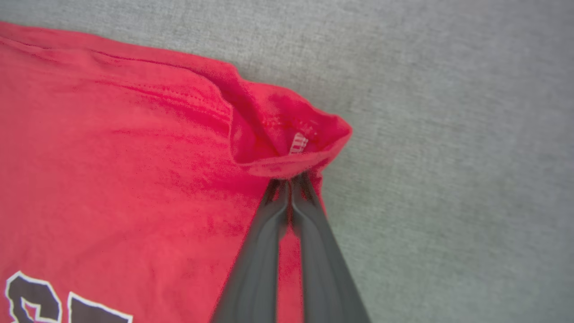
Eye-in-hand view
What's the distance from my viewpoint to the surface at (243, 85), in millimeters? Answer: It's roughly 117 mm from the lens.
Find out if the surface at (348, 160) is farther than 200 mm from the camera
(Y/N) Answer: N.
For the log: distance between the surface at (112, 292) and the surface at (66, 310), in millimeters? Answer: Straight line: 44 mm.
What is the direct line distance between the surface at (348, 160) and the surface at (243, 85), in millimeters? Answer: Estimated: 70 mm.
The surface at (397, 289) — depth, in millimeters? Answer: Depth: 122 mm.
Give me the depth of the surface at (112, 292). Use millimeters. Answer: The depth is 134 mm.
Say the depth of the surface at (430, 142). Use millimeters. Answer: Looks like 115 mm.
